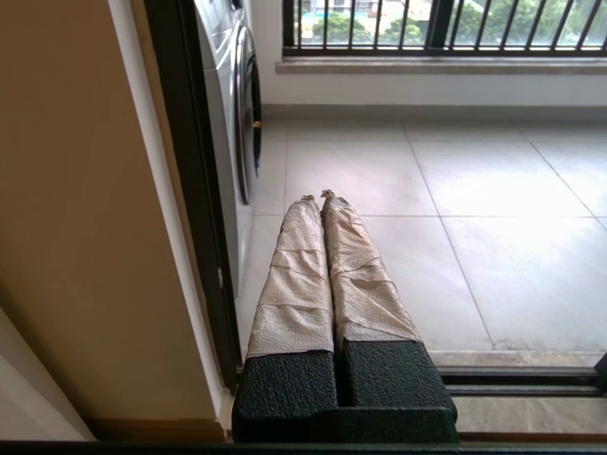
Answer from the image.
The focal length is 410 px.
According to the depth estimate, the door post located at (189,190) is 0.60 m from the camera.
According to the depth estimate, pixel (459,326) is 1.24 m from the camera.
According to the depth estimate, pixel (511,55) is 2.16 m from the camera.
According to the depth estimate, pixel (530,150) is 2.00 m from the camera.
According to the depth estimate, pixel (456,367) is 1.06 m from the camera.
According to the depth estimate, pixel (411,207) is 1.65 m from the camera.
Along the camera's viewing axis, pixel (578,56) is 2.19 m out.
